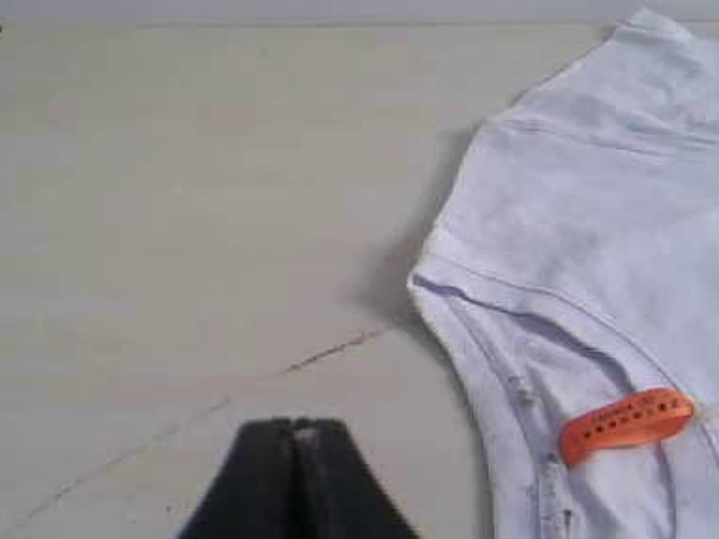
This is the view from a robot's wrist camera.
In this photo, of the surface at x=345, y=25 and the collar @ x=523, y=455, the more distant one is the surface at x=345, y=25.
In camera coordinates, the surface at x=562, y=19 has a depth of 68 centimetres.
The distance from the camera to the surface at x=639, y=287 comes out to 43 centimetres.
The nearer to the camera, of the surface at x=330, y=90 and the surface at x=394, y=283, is the surface at x=394, y=283.
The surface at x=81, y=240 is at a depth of 45 centimetres.
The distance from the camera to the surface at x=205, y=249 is 45 centimetres.
